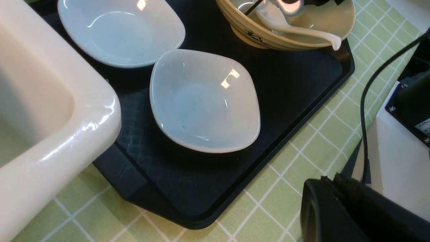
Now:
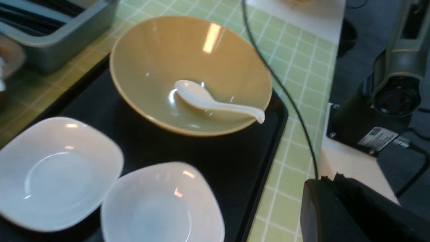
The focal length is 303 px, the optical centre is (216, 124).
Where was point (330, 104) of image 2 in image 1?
[398, 82]
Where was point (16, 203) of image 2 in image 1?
[79, 32]
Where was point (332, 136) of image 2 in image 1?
[390, 110]
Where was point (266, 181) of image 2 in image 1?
[311, 117]
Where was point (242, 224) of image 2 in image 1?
[274, 142]
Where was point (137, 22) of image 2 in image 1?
out of view
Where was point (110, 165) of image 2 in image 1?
[171, 37]
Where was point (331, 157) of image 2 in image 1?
[382, 128]
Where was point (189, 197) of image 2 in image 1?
[233, 96]
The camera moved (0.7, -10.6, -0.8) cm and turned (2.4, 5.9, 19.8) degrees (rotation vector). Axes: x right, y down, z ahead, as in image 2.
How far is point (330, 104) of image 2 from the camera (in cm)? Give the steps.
In image 1: (398, 82)
Lens distortion: small
Without the rotation = (398, 82) rotated by (-2.4, -5.9, -19.8) degrees = (336, 46)
Disparity in y = 46 − 104 = -58 px
Pixels from centre = 46 − 124 = -78 px
Depth = (focal length × move down − pixels from centre × move ahead) / disparity = (303 × (-10.6) − (-78) × (-0.8)) / (-58) = (-3211.8 − 62.4) / (-58) = -3274.2 / (-58) = 56.5 cm
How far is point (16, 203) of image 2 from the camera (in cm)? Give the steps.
In image 1: (79, 32)
Lens distortion: small
Without the rotation = (79, 32) rotated by (-2.4, -5.9, -19.8) degrees = (19, 100)
Disparity in y = 100 − 203 = -103 px
Pixels from centre = 100 − 124 = -24 px
Depth = (focal length × move down − pixels from centre × move ahead) / disparity = (303 × (-10.6) − (-24) × (-0.8)) / (-103) = (-3211.8 − 19.2) / (-103) = -3231 / (-103) = 31.4 cm
